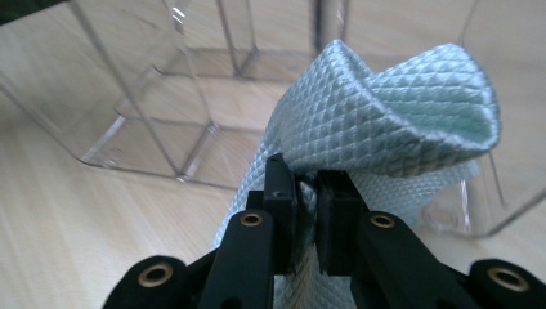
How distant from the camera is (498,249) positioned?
0.127m

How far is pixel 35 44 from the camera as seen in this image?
328 mm

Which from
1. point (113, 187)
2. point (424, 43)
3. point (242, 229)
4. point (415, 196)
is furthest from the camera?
point (424, 43)

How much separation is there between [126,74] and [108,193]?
0.447 ft

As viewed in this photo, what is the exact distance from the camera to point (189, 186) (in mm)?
170

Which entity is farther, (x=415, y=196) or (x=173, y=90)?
(x=173, y=90)

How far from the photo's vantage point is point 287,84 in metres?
0.221

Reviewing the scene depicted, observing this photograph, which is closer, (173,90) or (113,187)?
(113,187)

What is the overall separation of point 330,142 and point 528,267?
11.6 cm

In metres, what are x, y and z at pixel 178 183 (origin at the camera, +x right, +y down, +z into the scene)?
(-0.058, 0.018, 0.173)

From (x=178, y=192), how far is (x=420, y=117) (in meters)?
0.139

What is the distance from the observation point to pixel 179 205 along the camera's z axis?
162 millimetres

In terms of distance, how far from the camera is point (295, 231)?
76mm

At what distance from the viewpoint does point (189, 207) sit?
0.161 m

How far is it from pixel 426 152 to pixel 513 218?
111mm

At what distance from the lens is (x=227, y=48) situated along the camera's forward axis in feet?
0.878

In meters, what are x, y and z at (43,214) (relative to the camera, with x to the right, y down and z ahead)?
(-0.141, 0.037, 0.170)

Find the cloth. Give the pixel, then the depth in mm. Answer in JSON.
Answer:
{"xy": [386, 116], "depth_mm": 66}
